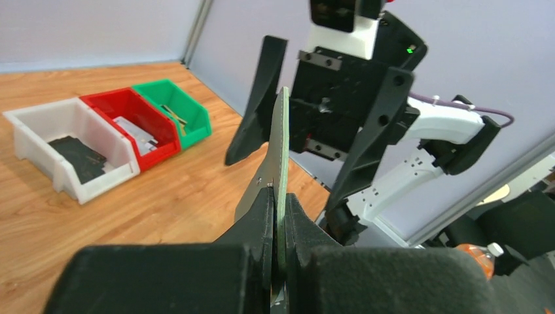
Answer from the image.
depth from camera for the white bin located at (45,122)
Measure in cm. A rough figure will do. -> 50
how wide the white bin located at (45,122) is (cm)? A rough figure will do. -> 13
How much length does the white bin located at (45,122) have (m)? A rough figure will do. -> 0.19
